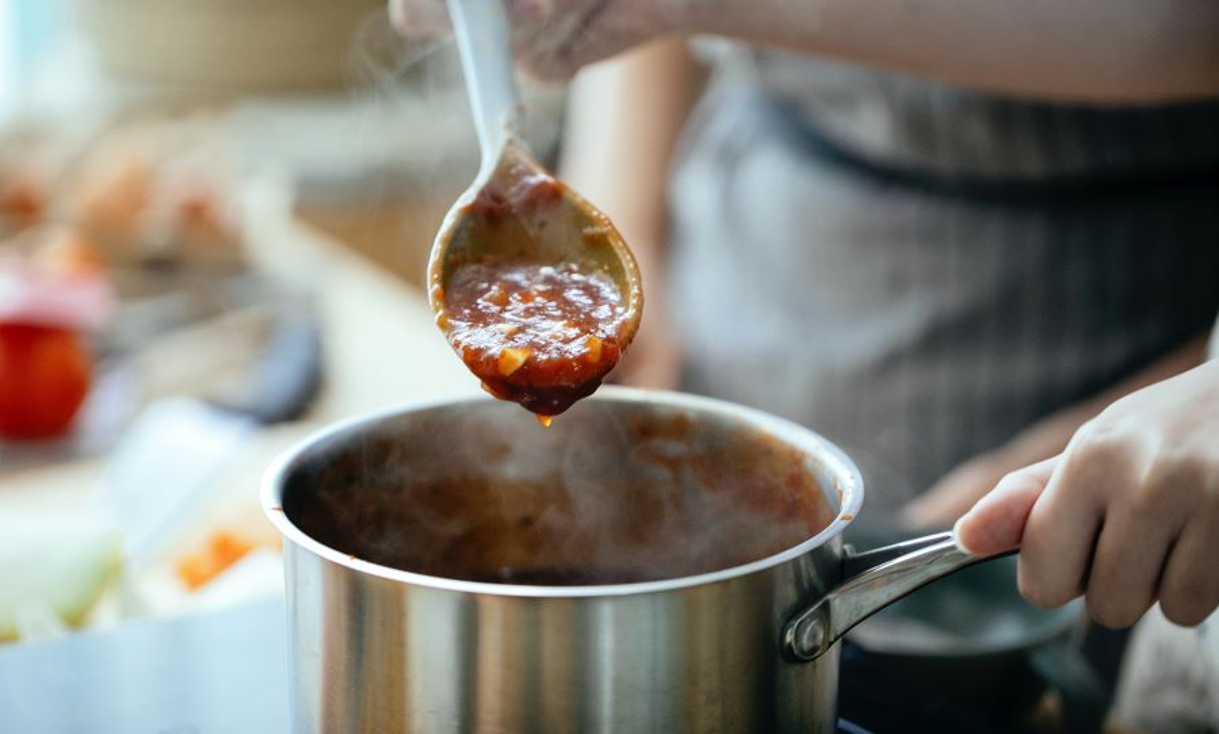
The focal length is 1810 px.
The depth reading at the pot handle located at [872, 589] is 53.1 centimeters.
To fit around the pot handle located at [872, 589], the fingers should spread 2.0 centimeters.
